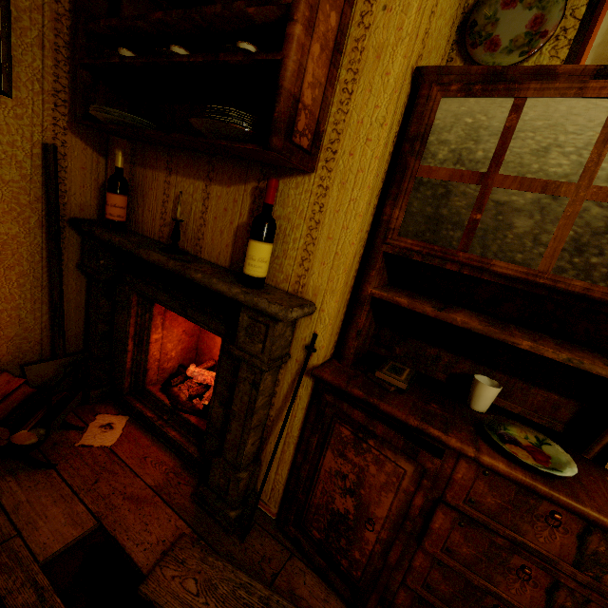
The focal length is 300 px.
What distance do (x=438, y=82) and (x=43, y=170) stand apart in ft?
6.94

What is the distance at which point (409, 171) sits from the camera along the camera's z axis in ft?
3.95

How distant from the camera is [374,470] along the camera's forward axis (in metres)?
1.24

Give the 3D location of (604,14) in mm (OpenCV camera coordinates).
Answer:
(1182, -1137, 1195)

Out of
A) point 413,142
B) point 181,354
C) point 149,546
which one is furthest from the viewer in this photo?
point 181,354

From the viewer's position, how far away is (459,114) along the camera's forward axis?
1.10 metres

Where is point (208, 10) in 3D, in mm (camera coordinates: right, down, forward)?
(-346, -1063, 1103)

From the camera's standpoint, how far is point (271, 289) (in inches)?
55.8

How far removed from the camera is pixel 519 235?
3.40ft

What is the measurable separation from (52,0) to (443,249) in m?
2.32

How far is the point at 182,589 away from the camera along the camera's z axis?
1.24 metres

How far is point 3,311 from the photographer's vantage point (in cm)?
183

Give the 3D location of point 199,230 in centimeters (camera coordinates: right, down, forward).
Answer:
(-57, -41, 167)

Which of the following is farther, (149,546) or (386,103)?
(149,546)

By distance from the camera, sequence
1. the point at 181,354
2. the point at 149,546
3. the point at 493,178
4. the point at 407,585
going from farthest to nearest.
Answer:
the point at 181,354 → the point at 149,546 → the point at 407,585 → the point at 493,178

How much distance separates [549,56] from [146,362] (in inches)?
109

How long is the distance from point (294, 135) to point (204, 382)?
1.75 meters

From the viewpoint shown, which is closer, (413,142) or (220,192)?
(413,142)

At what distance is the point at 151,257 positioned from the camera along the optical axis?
1554 mm

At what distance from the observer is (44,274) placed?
6.37 ft

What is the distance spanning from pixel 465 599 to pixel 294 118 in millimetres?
1930

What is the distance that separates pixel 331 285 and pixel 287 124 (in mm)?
629

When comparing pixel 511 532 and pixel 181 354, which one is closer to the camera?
pixel 511 532
